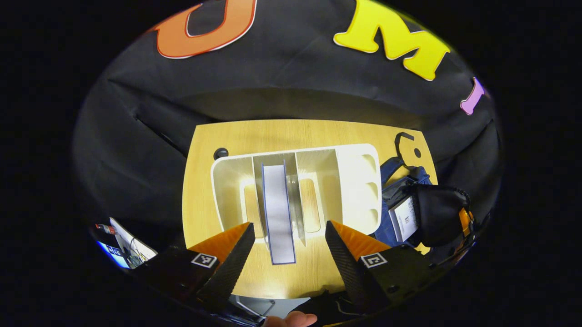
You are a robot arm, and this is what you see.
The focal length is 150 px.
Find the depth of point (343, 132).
474 mm.
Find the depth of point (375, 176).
253 mm.
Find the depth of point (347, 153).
261 mm.
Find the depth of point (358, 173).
261 mm.
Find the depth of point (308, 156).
286 mm.
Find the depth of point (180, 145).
610 mm.
